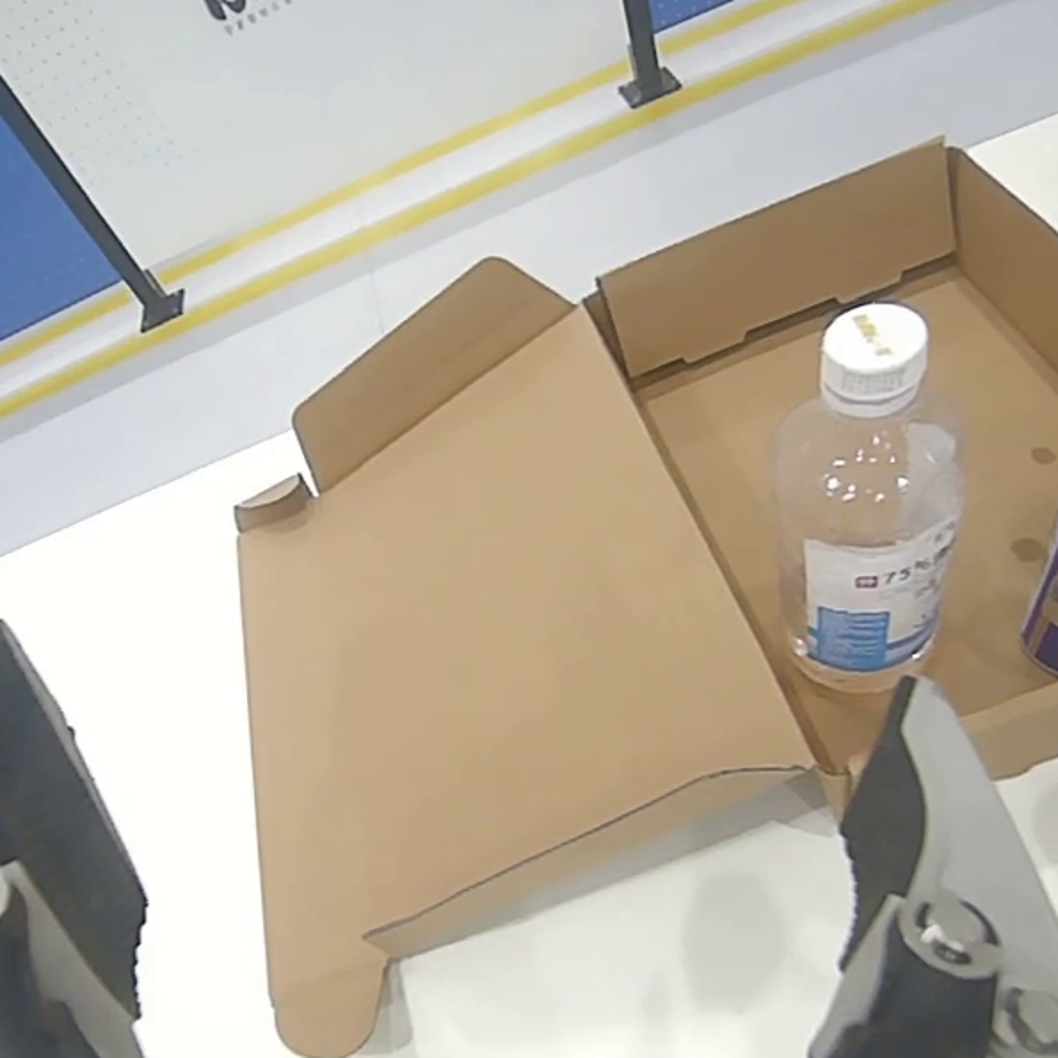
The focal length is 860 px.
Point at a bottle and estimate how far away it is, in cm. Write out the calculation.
Pixel: (868, 477)
Endpoints: (777, 503), (963, 491)
Apparent size = √((963 − 777)² + (503 − 491)²) = 186 px
Real size ≈ 6.1 cm
Distance from the camera = focal length × real size / apparent size = 860 × 6.1 / 186 = 28.2 cm
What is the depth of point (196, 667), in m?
0.53
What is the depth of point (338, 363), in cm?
198.9
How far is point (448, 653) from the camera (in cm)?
43.4
